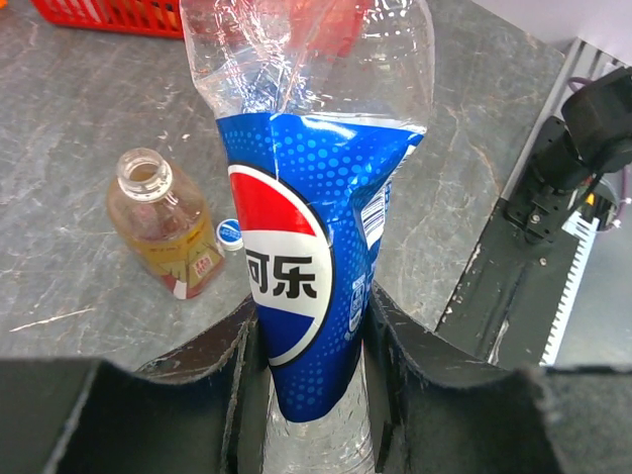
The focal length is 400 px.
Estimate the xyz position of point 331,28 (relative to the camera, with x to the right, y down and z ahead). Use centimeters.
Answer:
(0.4, -4.9, 9.3)

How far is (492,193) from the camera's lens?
496mm

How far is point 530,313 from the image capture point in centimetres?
43.4

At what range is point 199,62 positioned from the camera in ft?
0.321

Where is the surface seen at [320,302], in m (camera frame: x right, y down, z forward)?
(0.001, 0.016, 0.097)

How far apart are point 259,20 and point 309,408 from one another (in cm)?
9.9

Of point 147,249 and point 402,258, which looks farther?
point 402,258

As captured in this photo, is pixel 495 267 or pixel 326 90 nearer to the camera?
pixel 326 90

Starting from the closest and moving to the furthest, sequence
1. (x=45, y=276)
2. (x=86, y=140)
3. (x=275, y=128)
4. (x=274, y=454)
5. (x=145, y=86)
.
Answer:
(x=275, y=128) → (x=274, y=454) → (x=45, y=276) → (x=86, y=140) → (x=145, y=86)

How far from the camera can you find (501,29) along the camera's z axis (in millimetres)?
630

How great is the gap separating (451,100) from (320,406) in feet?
1.759

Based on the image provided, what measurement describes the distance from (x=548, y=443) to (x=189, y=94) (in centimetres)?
51.7

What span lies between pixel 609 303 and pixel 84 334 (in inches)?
22.30

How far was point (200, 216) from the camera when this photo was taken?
10.89 inches

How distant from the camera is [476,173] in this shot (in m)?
0.504

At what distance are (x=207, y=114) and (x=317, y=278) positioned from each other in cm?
43.1

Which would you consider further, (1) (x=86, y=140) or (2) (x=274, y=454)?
(1) (x=86, y=140)

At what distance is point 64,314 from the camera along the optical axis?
0.365m

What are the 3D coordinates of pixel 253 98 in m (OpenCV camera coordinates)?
(-0.015, -0.033, 0.094)

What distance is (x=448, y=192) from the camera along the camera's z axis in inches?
19.10

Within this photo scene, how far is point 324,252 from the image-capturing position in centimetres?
9.4

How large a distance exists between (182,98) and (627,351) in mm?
595

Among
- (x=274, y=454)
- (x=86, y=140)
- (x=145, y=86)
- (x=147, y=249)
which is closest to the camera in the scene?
(x=147, y=249)
